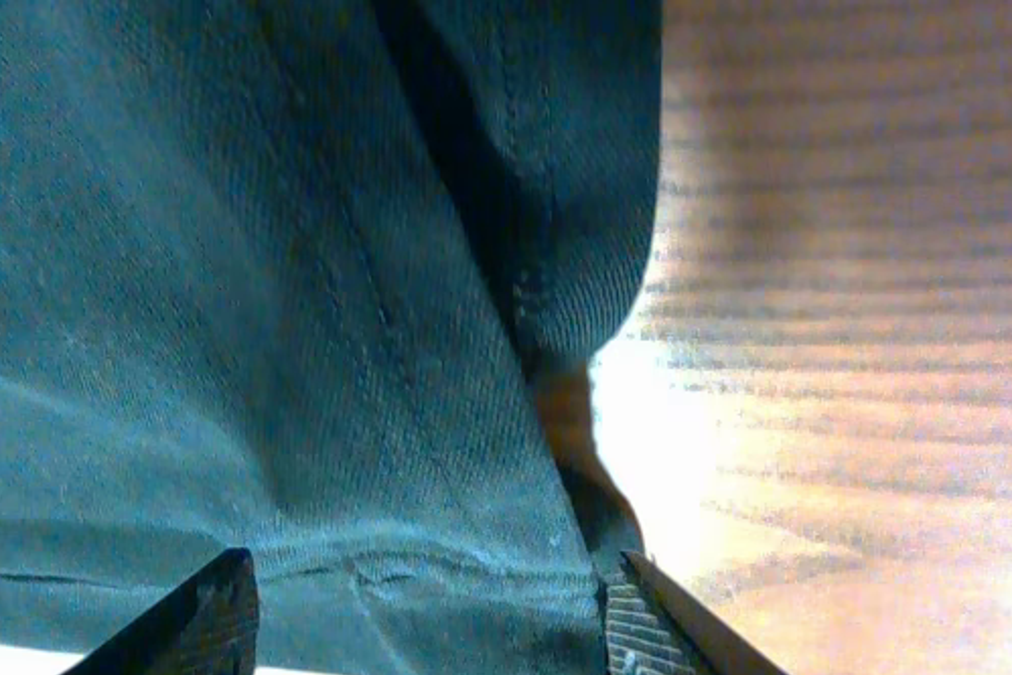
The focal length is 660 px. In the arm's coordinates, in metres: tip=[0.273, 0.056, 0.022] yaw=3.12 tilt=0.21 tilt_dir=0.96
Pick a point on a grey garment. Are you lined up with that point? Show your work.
Grey garment: pixel (218, 236)
Where the gripper would land: (453, 464)
Error right in the picture ~ -0.039 m
Error up in the picture ~ 0.040 m
Picture right, in the arm's axes = (cos(yaw), sin(yaw)) = (cos(3.12), sin(3.12)) = (-1.000, 0.022)
Picture up, in the arm's axes = (-sin(yaw), cos(yaw)) = (-0.022, -1.000)
Move = error right * picture right + error up * picture up = -0.039 * (-1.000, 0.022) + 0.040 * (-0.022, -1.000) = (0.038, -0.041) m
New position = tip + move = (0.273, 0.056) + (0.038, -0.041) = (0.311, 0.015) m
Distance to move = sqrt(0.038**2 + (-0.041)**2) = 0.056 m
Lined up (within 0.02 m)? 0.056 >= 0.02, so no
